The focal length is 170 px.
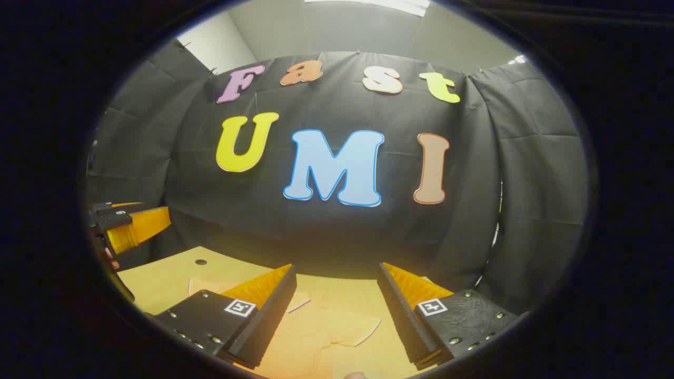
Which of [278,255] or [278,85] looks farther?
[278,85]

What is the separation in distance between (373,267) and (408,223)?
242mm

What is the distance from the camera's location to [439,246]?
596mm

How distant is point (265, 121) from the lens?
24.69 inches

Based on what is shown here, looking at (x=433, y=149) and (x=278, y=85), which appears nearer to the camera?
(x=433, y=149)

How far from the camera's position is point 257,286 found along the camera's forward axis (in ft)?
0.310

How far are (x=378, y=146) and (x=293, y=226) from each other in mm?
459

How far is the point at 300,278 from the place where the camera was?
1.843ft

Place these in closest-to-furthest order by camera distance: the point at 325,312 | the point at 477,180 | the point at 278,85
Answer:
the point at 325,312, the point at 477,180, the point at 278,85

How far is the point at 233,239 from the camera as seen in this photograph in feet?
1.973

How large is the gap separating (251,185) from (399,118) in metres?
0.672

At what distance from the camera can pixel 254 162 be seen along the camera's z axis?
0.605m

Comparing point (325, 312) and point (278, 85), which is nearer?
point (325, 312)

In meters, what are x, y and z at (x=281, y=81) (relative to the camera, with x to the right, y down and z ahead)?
(-0.303, -0.703, 0.686)

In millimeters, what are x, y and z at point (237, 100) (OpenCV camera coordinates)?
(-547, -587, 664)

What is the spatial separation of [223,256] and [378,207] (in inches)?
27.82

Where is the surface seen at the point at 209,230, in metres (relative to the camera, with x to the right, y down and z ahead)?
(-0.590, 0.188, 0.594)

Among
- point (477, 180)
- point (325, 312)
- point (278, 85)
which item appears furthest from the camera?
point (278, 85)

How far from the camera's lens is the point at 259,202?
1.984 feet

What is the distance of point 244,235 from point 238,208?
131 millimetres

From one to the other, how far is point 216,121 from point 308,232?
31.51 inches

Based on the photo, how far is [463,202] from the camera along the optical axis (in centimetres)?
56.0

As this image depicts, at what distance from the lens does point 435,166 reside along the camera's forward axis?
1.860 feet
